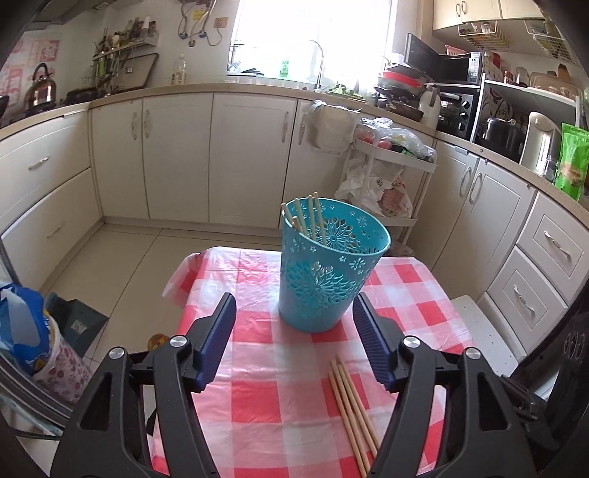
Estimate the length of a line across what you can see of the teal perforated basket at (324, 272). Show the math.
Physical span ~ 18.4 cm
Edge pixels: (332, 327), (337, 200)
Apparent span = sqrt((337 - 332)**2 + (327 - 200)**2) = 127 px
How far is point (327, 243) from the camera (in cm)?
33.6
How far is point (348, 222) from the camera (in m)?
0.321
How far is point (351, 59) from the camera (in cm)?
118.2
